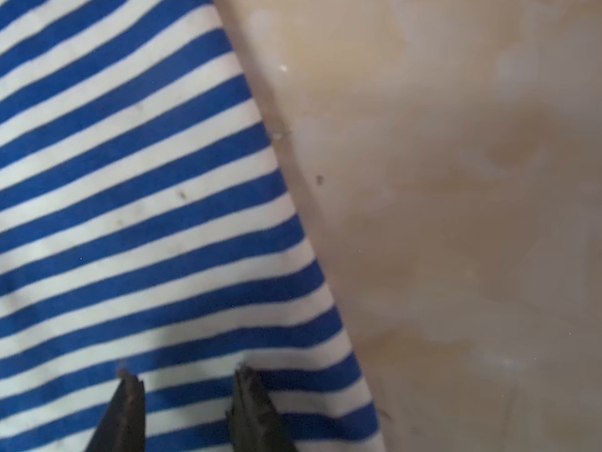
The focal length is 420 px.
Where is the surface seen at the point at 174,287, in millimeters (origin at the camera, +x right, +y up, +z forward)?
(-29, -13, 94)

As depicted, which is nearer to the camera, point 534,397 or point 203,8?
point 203,8

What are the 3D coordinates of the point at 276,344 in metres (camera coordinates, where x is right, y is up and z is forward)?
(-0.006, -0.023, 0.094)

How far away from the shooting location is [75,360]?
101 mm

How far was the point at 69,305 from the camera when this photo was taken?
0.10 metres

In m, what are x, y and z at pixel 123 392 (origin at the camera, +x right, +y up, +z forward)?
(-0.037, -0.032, 0.085)

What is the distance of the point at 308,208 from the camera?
0.297 ft

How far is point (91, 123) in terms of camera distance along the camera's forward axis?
84mm

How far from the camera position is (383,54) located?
0.08m

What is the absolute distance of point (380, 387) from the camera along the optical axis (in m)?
0.10

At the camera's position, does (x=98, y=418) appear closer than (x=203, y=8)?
No

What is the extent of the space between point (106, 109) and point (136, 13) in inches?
0.81

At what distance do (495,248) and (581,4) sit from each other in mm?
41

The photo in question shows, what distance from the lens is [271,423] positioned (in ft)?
0.27

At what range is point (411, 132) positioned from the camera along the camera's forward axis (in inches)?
3.35

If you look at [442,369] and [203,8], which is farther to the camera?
[442,369]

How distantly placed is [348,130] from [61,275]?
0.247 feet

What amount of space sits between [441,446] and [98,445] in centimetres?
6.9

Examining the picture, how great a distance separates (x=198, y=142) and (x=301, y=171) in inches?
0.86

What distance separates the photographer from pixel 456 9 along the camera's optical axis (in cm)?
7.9
